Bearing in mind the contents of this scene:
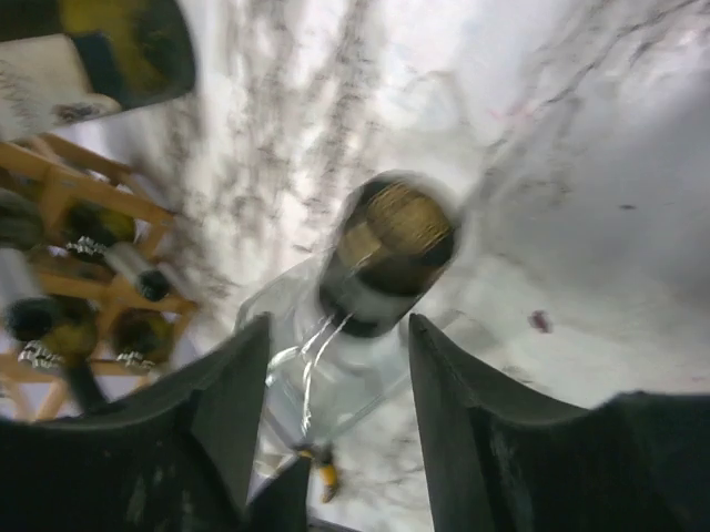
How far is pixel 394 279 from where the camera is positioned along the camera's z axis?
14.7 centimetres

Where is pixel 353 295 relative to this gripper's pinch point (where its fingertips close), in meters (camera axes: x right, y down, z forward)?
(0.004, -0.010, 0.009)

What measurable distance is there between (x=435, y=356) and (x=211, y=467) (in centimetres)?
5.3

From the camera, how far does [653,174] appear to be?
0.112 m

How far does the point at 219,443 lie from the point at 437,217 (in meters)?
0.096

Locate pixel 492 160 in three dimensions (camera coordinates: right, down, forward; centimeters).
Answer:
(4.5, -3.7, 14.7)

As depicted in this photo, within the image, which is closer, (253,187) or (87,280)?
(253,187)

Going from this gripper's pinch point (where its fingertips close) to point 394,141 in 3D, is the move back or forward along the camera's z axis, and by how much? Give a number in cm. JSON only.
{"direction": "forward", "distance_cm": 2.8}

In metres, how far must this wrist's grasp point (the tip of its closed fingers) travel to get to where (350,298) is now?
0.014

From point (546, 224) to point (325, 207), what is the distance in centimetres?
12.6

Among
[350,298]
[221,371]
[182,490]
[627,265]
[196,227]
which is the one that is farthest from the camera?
[196,227]

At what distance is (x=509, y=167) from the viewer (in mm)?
143

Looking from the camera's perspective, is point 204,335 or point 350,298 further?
point 204,335

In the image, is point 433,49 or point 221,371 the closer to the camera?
point 221,371

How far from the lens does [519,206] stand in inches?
5.79

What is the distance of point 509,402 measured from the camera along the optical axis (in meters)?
0.074

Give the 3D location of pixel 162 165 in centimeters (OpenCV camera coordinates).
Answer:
(-19.4, -10.3, 42.9)

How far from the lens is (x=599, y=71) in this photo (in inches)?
4.38

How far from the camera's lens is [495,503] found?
0.059m

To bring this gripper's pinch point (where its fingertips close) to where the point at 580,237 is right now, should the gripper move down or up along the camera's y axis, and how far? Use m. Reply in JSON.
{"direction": "up", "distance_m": 0.029}

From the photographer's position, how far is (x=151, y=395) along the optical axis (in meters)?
0.084

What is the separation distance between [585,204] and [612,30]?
4.6cm

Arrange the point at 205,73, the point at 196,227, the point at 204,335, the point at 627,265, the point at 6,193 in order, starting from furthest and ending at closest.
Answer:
1. the point at 204,335
2. the point at 196,227
3. the point at 6,193
4. the point at 205,73
5. the point at 627,265

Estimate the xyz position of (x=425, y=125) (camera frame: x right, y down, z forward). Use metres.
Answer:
(0.025, -0.054, 0.162)

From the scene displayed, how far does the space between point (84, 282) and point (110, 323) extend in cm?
5.9

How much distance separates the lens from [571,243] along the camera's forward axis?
0.454ft

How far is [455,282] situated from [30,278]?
0.276m
